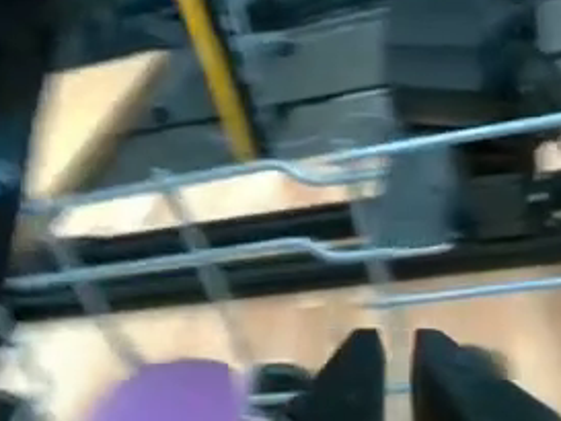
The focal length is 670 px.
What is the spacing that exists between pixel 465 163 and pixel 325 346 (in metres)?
0.136

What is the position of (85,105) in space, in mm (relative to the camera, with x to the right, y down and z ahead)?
(-265, -142, 931)

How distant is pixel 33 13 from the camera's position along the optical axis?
0.490 feet

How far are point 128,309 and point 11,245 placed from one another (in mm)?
328

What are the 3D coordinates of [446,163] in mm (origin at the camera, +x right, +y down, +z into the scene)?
(102, -29, 404)

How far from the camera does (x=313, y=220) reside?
482mm

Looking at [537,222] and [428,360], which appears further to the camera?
[537,222]

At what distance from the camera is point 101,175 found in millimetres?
834

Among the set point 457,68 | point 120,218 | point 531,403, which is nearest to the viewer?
point 531,403

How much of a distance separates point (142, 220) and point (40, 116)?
435 millimetres

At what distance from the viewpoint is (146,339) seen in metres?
0.449

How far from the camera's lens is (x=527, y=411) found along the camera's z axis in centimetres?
7.2

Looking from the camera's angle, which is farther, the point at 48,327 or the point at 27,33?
the point at 48,327

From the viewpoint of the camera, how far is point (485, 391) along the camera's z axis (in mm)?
78

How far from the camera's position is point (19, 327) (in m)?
0.509

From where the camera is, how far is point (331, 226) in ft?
1.551

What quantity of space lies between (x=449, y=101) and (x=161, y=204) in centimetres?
33.1

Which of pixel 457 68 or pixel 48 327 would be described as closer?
pixel 457 68

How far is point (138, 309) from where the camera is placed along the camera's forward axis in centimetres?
48.0

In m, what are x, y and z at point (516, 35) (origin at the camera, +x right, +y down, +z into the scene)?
(0.116, -0.085, 0.324)

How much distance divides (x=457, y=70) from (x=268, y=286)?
0.199m

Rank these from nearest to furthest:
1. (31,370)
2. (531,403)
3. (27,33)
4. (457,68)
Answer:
(531,403)
(27,33)
(457,68)
(31,370)

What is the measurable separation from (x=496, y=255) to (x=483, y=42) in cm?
13.8
